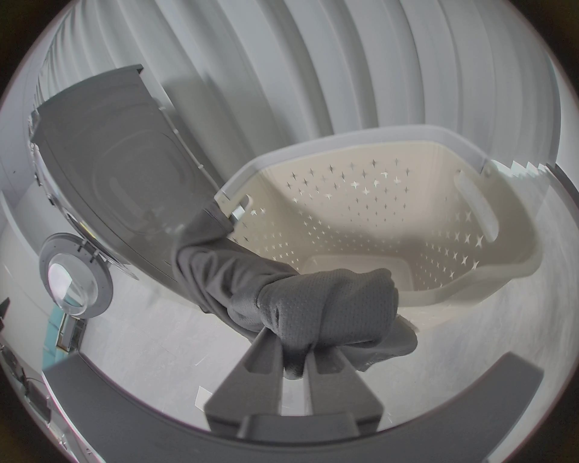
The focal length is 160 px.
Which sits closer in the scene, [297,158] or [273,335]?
[273,335]

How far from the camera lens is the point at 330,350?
0.07 meters

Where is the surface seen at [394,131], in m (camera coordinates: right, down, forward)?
(0.169, -0.160, 0.196)

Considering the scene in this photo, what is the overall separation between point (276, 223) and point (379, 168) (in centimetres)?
25.7

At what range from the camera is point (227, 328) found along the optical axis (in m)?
0.46

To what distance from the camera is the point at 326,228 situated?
422 mm

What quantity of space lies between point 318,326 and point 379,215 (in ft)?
1.08

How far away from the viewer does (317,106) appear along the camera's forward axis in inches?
18.32

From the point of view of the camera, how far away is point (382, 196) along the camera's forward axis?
28.7 cm

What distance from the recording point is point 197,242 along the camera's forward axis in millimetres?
180

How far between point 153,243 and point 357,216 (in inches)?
20.62

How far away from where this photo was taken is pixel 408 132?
18.6 cm

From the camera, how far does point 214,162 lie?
633 mm

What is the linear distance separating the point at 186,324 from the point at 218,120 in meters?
0.88

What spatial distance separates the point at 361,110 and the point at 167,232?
0.73 meters

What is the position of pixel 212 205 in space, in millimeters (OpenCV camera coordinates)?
(-126, -43, 239)

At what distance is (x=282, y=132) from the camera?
59.4cm

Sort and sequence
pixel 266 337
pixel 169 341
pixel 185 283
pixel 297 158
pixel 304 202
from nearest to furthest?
pixel 266 337
pixel 185 283
pixel 297 158
pixel 304 202
pixel 169 341

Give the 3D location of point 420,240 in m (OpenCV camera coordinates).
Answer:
(0.294, 0.021, 0.289)

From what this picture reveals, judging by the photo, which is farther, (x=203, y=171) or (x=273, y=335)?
(x=203, y=171)

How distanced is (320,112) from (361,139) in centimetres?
37.9

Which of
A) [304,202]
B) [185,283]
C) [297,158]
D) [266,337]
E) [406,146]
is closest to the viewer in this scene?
[266,337]

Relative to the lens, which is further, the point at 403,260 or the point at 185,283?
the point at 403,260
